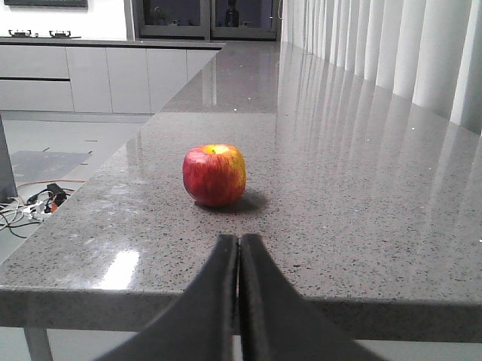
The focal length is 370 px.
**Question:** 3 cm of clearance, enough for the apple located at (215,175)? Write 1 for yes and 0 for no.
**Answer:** 0

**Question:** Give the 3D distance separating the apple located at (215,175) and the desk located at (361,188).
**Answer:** ~205 mm

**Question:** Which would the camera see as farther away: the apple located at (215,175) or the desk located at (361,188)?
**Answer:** The desk

